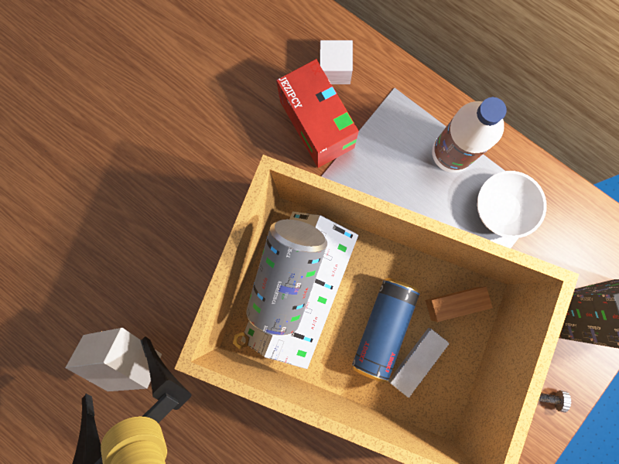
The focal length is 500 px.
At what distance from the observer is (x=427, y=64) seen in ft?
4.609

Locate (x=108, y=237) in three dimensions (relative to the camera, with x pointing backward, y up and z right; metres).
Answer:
(-0.740, -0.009, -0.298)

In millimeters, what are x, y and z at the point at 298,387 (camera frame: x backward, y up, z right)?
(-640, -200, -14)

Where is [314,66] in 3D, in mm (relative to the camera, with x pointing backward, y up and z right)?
(-683, 227, 7)

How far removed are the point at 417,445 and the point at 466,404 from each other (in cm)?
15.4

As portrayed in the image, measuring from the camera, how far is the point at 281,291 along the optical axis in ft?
1.778

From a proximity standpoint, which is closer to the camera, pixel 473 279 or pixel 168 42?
pixel 473 279

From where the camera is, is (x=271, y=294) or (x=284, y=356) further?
(x=284, y=356)

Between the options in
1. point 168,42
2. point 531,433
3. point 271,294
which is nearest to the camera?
point 271,294

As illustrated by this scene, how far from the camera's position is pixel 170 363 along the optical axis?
0.715 meters

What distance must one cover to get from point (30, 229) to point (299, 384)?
460 millimetres

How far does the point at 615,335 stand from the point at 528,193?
22.9cm

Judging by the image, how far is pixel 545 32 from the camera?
1.008m

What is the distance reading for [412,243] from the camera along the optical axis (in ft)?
2.250

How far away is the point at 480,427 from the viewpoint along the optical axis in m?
0.622

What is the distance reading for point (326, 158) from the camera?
722 mm

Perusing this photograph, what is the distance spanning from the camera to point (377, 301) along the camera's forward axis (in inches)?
26.86

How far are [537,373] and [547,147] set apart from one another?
38.88 inches

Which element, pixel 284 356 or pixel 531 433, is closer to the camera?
pixel 284 356

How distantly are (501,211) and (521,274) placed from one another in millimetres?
146

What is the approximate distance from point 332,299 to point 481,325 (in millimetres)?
225

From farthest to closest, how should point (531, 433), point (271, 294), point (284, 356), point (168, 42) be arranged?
1. point (168, 42)
2. point (531, 433)
3. point (284, 356)
4. point (271, 294)

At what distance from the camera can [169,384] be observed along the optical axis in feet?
1.685
